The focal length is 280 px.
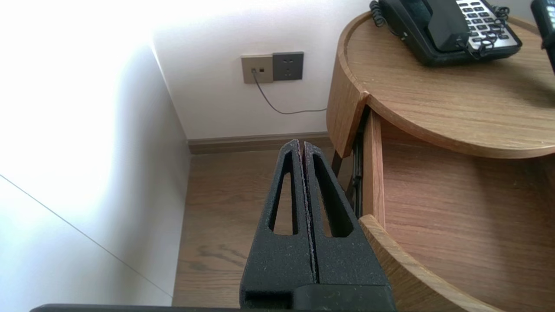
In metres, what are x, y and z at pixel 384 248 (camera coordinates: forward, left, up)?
(0.263, -0.097, -0.080)

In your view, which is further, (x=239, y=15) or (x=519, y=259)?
(x=239, y=15)

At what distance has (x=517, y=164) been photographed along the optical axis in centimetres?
44.3

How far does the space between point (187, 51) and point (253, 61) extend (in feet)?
0.575

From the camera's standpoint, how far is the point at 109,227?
1.582 ft

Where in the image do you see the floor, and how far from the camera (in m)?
[225, 208], 0.912 m

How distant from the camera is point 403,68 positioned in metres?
0.438

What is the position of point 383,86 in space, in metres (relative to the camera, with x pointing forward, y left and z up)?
(0.413, -0.152, 0.110)

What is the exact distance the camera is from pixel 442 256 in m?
0.363

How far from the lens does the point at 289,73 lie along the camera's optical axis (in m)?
0.804

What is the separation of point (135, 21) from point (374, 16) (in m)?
0.511

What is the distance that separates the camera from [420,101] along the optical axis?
39.4 cm

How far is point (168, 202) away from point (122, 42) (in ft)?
1.334

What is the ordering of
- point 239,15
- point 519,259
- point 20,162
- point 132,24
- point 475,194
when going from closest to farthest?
point 20,162 → point 519,259 → point 475,194 → point 132,24 → point 239,15

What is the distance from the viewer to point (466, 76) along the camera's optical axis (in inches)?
16.84

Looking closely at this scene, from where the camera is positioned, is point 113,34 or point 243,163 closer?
point 113,34

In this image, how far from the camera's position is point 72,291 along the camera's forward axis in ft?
1.261

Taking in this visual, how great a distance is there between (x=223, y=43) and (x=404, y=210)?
58.8 centimetres
